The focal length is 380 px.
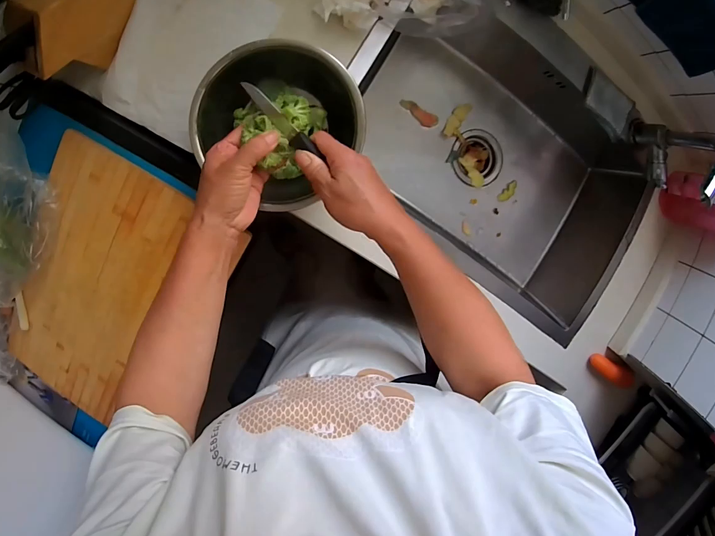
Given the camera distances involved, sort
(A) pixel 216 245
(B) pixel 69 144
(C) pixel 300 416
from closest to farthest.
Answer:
(C) pixel 300 416 → (A) pixel 216 245 → (B) pixel 69 144

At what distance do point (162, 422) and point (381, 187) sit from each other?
29.2cm

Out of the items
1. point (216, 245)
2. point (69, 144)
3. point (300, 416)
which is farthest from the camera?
point (69, 144)

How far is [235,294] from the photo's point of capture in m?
1.144

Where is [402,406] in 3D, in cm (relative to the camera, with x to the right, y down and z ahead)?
(3.8, 10.8, 28.8)

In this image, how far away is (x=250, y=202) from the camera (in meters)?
0.371

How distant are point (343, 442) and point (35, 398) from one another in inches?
26.15

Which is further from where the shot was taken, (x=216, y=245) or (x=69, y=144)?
(x=69, y=144)

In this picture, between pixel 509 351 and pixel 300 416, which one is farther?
pixel 509 351

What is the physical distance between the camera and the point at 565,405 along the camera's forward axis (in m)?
0.306

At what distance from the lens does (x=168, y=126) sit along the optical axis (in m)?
0.458

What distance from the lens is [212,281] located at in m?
0.340

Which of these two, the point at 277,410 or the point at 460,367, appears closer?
the point at 277,410

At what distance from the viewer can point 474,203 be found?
0.718 meters

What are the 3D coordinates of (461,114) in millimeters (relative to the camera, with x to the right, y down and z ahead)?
(207, -282, 669)

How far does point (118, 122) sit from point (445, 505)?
57.9 centimetres

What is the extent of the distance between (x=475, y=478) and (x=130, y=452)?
266 millimetres

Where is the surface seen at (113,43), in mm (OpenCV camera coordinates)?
(-325, -316, 384)

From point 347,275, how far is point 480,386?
772 mm

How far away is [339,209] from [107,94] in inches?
15.65

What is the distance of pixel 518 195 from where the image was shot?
2.408ft

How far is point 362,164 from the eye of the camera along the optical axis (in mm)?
347

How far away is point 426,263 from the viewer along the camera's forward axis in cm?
33.8
